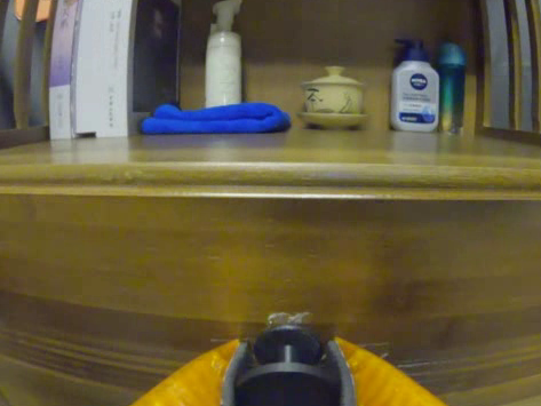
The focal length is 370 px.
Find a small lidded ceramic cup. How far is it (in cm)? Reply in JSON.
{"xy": [333, 94], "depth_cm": 39.4}
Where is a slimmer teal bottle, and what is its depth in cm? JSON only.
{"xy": [452, 82], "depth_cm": 44.1}
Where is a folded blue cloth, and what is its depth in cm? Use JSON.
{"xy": [215, 119], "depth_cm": 33.6}
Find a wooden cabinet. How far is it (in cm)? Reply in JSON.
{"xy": [300, 256], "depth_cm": 13.3}
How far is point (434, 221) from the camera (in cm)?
13.1
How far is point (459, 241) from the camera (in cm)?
13.3
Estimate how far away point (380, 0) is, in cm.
42.9
